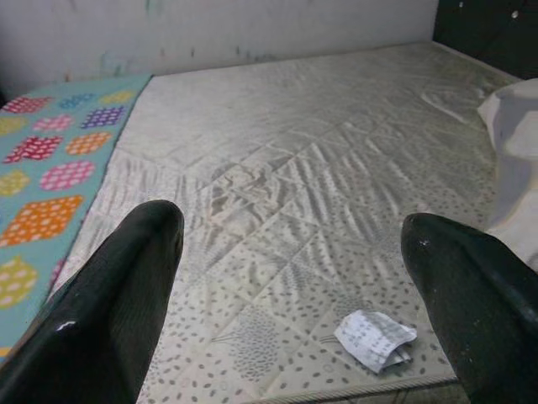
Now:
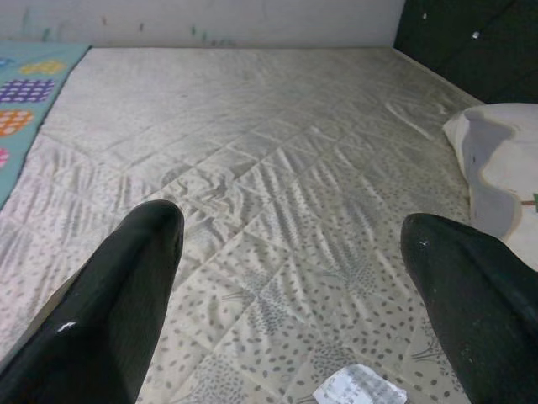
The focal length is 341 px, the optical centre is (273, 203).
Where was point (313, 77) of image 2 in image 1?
[348, 78]
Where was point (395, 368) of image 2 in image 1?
[411, 316]
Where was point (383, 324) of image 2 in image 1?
[402, 282]
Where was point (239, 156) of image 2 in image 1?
[277, 153]
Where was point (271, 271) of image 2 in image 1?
[302, 242]
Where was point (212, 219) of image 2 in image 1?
[253, 204]
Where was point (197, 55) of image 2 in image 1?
[241, 71]
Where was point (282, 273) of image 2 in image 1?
[312, 243]
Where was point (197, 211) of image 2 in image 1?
[240, 199]
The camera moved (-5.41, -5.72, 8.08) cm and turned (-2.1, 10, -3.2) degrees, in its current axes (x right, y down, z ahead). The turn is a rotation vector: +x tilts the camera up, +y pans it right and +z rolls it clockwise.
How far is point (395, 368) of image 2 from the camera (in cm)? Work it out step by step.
Same point in image 1: (411, 316)
Lens distortion: small
Corrected for the turn = (411, 316) rotated by (2.1, -10, 3.2) degrees = (339, 302)
Disparity in y = 302 - 368 = -66 px
Pixels from centre = 302 - 203 = 99 px
Depth = (focal length * move down - pixels from centre * move ahead) / disparity = (341 * (-5.72) - 99 * 8.08) / (-66) = (-1950.52 - 799.92) / (-66) = -2750.44 / (-66) = 41.7 cm
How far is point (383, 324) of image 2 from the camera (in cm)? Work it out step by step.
Same point in image 1: (402, 282)
Lens distortion: small
Corrected for the turn = (402, 282) rotated by (2.1, -10, 3.2) degrees = (333, 271)
Disparity in y = 271 - 324 = -53 px
Pixels from centre = 271 - 203 = 68 px
Depth = (focal length * move down - pixels from centre * move ahead) / disparity = (341 * (-5.72) - 68 * 8.08) / (-53) = (-1950.52 - 549.44) / (-53) = -2499.96 / (-53) = 47.2 cm
